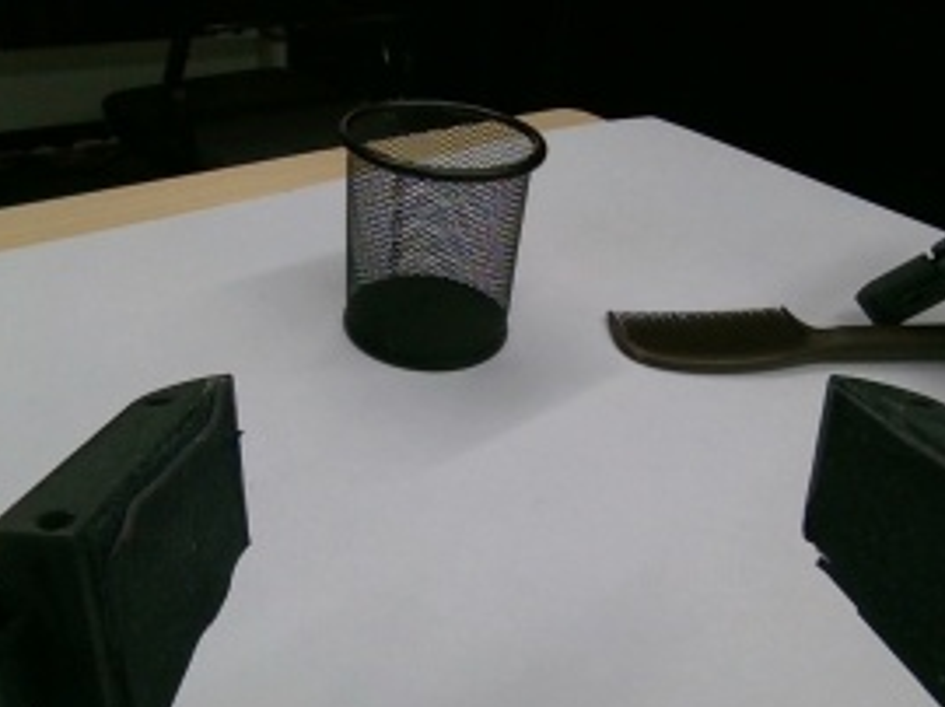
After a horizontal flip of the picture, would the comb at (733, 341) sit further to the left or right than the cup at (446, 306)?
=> left
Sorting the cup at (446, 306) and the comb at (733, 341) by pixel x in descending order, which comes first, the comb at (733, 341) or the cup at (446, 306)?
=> the comb
